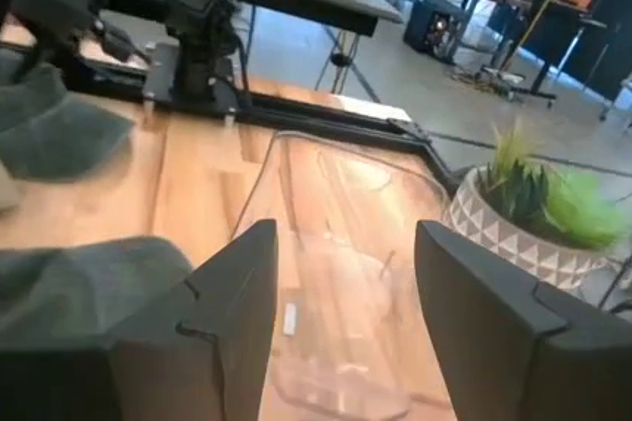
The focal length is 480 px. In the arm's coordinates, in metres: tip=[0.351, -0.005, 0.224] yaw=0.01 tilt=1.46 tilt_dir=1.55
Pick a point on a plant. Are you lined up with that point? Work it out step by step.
Plant: pixel (539, 209)
Going straight down, the gripper lands: below the picture
Offset right in the picture ≈ 0.213 m
Offset up in the picture ≈ 0.237 m
Picture right, in the arm's axes = (cos(yaw), sin(yaw)) = (cos(0.01), sin(0.01)) = (1.000, 0.010)
Picture up, in the arm's axes = (-sin(yaw), cos(yaw)) = (-0.010, 1.000)
Move = offset right · picture right + offset up · picture up = 0.213 · (1.000, 0.010) + 0.237 · (-0.010, 1.000) = (0.211, 0.239) m
Goal = tip + move = (0.351, -0.005) + (0.211, 0.239) = (0.562, 0.234) m
Length of the move = √(0.211² + 0.239²) = 0.319 m
Lined up (within 0.02 m)? 0.319 ≥ 0.02, so no
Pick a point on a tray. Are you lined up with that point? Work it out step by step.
Tray: pixel (338, 245)
Going straight down, the gripper lands: below the picture
Offset right in the picture ≈ 0.092 m
Offset up in the picture ≈ 0.318 m
Picture right, in the arm's axes = (cos(yaw), sin(yaw)) = (cos(0.01), sin(0.01)) = (1.000, 0.010)
Picture up, in the arm's axes = (-sin(yaw), cos(yaw)) = (-0.010, 1.000)
Move = offset right · picture right + offset up · picture up = 0.092 · (1.000, 0.010) + 0.318 · (-0.010, 1.000) = (0.089, 0.319) m
Goal = tip + move = (0.351, -0.005) + (0.089, 0.319) = (0.440, 0.314) m
Length of the move = √(0.089² + 0.319²) = 0.331 m
Lined up (within 0.02 m)? 0.331 ≥ 0.02, so no
